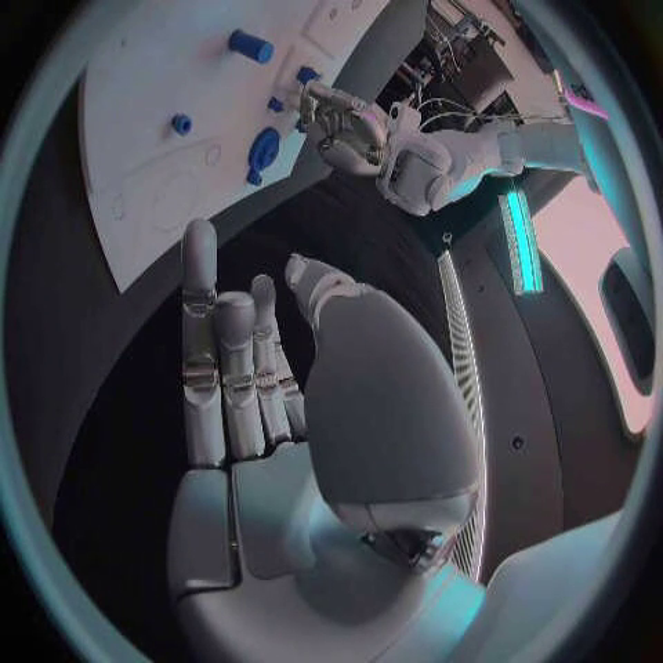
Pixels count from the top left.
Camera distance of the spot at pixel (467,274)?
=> Roughly 1.99 metres
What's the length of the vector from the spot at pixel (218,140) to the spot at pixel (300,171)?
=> Roughly 0.35 metres
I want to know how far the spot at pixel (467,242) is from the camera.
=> Roughly 2.21 metres
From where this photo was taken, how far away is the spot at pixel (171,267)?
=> Roughly 0.22 metres
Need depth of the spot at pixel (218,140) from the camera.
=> Roughly 0.15 metres
